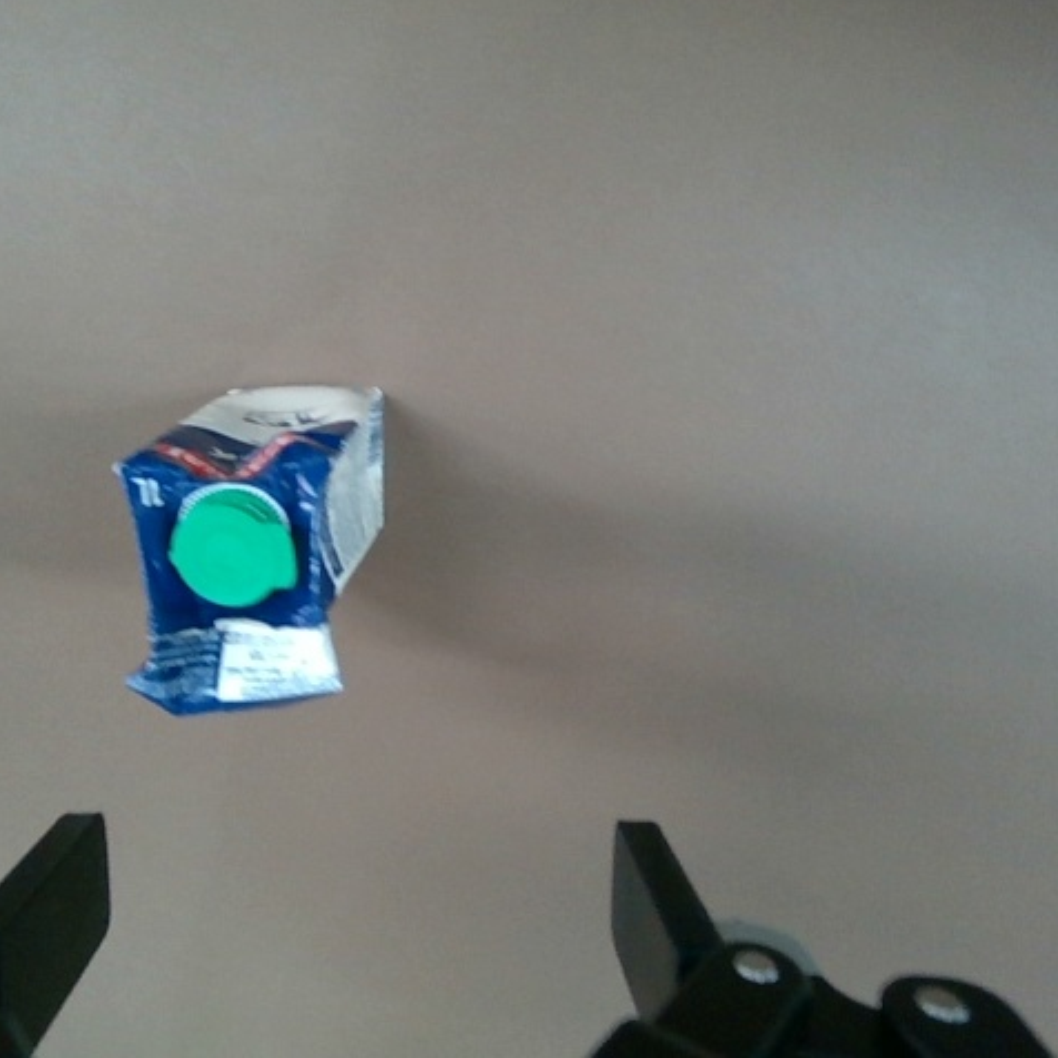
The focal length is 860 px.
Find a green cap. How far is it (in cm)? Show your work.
Pixel: (230, 547)
Edge pixels: (217, 488), (243, 605)
Size in pixels = sqrt((243 - 217)^2 + (605 - 488)^2) = 120 px
True size: about 3.4 cm
Distance from the camera = focal length * true size / size in pixels = 860 * 3.4 / 120 = 24.4 cm
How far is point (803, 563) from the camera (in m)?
0.44
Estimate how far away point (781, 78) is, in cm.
38.2
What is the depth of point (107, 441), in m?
0.43
